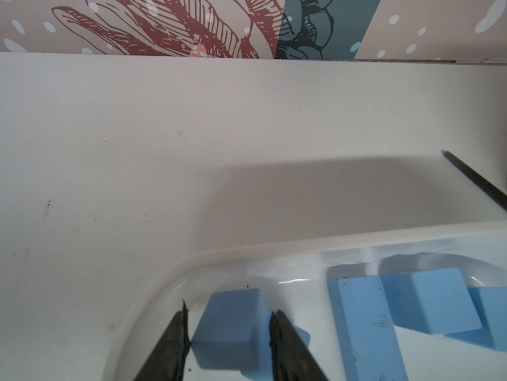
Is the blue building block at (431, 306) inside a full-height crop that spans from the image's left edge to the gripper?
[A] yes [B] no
B
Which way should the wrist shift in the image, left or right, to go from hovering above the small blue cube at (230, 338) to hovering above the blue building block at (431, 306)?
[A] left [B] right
B
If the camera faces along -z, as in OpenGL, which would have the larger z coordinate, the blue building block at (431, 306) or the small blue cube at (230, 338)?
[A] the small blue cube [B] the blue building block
A
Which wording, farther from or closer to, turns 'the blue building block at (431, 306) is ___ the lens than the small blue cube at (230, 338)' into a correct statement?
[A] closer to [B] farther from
B
